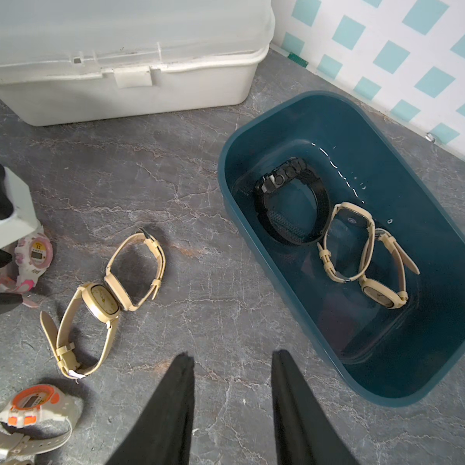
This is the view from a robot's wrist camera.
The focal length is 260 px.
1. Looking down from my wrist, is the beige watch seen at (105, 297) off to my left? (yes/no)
Yes.
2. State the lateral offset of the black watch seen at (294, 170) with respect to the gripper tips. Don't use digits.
Two inches to the right.
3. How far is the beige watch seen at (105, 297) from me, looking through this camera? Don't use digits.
Nine inches.
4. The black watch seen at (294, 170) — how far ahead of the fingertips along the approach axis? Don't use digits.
Seven inches.
